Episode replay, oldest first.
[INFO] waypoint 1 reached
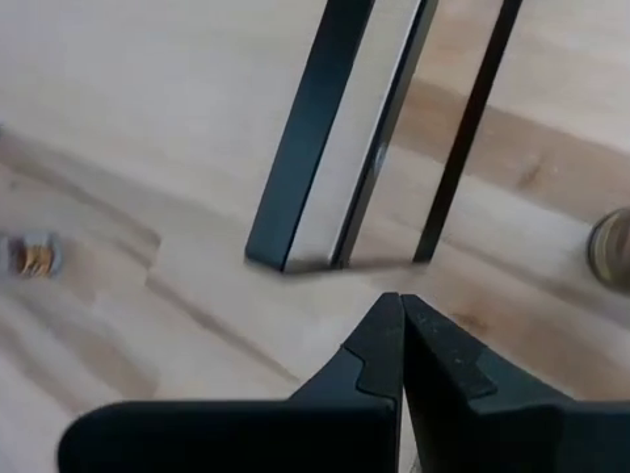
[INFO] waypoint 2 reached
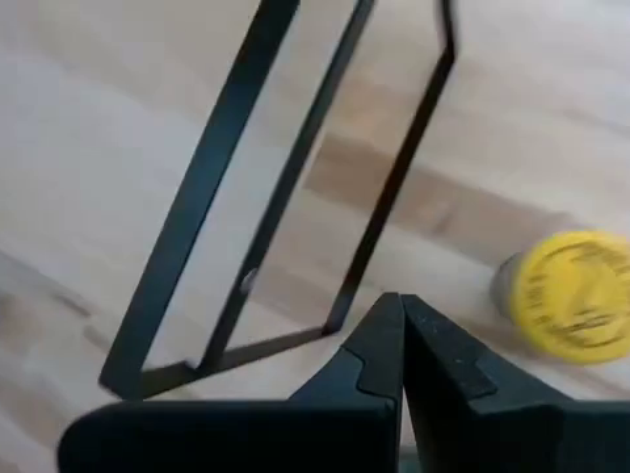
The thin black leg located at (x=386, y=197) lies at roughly 11.0 in from the camera.
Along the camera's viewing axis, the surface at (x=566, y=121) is 9.7 in out.
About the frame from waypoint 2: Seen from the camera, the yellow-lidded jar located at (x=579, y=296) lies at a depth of 5.5 in.
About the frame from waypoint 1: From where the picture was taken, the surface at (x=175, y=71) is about 13.5 in away.
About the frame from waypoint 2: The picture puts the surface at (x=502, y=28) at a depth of 10.4 in.
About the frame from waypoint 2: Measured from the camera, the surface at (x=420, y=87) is 11.0 in away.
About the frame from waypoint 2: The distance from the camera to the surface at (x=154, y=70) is 14.0 in.
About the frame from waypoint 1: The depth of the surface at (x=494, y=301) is 9.5 in.
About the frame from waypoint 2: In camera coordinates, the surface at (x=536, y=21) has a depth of 10.1 in.
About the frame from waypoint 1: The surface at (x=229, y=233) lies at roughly 12.5 in from the camera.
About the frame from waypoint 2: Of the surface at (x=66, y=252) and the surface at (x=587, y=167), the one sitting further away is the surface at (x=66, y=252).
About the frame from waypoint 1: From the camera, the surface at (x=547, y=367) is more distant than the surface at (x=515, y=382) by 6.6 in.
